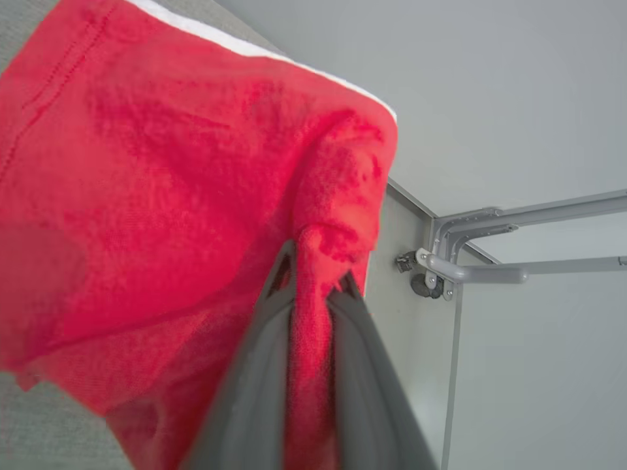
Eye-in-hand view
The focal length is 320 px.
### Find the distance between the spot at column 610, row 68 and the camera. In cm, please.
44.7cm

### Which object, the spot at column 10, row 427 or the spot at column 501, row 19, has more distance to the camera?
The spot at column 501, row 19

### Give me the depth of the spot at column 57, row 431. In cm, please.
14.3cm

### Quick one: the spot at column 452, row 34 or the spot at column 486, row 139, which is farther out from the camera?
The spot at column 486, row 139

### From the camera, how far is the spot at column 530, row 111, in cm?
54.8cm

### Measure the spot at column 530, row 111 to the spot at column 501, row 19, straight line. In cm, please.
19.4cm

